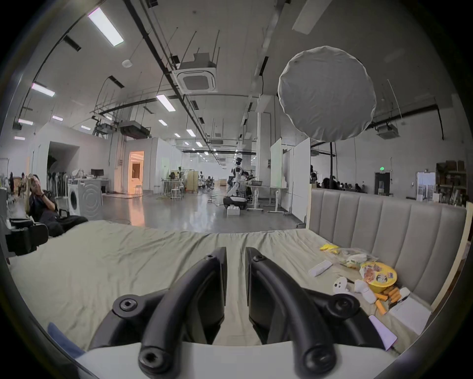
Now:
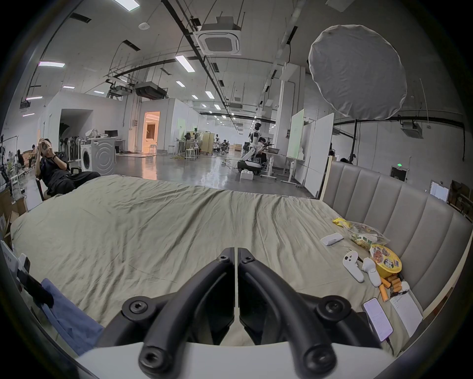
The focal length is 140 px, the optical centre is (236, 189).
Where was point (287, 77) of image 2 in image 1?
[263, 108]
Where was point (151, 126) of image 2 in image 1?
[136, 165]
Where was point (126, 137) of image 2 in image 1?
[112, 177]
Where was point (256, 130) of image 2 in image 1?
[237, 165]
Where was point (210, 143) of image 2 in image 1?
[195, 181]
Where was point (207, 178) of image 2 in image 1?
[195, 218]
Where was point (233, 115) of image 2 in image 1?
[215, 151]
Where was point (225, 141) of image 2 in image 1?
[209, 178]
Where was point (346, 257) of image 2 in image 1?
[335, 285]
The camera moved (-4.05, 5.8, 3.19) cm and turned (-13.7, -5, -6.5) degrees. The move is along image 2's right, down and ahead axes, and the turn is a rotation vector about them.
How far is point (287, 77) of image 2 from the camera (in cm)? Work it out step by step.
Same point in image 1: (263, 108)
Lens distortion: too large to triangulate
Estimated depth: about 347.6 cm
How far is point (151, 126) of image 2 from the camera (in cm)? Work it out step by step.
Same point in image 1: (136, 165)
Lens distortion: too large to triangulate
Estimated depth: about 613.1 cm
